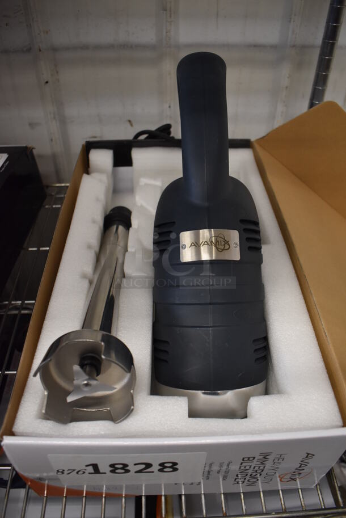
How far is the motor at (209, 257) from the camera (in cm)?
42.4
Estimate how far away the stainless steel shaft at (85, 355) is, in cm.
46.4
